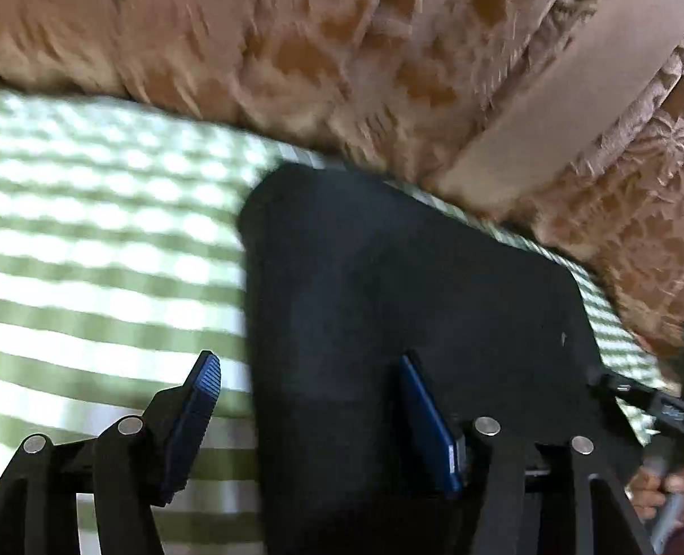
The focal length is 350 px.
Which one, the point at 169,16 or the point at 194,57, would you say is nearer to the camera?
the point at 169,16

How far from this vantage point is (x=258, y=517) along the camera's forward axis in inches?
5.45

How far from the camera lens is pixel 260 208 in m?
0.19

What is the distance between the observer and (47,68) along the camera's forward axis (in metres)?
0.18

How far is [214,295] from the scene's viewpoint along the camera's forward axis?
0.639 feet

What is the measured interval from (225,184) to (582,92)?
1.089ft

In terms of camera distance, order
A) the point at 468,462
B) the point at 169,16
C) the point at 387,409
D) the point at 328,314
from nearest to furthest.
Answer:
the point at 468,462 < the point at 387,409 < the point at 328,314 < the point at 169,16

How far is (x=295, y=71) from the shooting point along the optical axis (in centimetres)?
24.9

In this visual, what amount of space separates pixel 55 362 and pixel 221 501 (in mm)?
110

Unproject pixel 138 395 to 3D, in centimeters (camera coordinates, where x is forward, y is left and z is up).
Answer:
(14.4, 9.9, -5.9)

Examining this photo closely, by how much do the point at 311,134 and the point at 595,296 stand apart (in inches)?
22.50

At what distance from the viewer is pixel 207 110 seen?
279 millimetres

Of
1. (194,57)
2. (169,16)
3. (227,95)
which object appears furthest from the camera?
(227,95)

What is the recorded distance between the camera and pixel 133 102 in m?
0.25

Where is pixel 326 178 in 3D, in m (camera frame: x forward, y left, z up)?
(0.205, 0.009, 0.060)

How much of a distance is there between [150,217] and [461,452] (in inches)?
8.48

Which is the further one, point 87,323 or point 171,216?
point 171,216

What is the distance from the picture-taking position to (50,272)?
0.15 m

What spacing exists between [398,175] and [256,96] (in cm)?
18.7

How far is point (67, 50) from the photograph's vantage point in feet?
0.58

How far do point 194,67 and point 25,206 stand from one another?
176 millimetres

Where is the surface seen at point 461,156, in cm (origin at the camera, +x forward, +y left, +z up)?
(33.9, -12.9, 12.7)

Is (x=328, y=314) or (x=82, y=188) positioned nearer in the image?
(x=328, y=314)
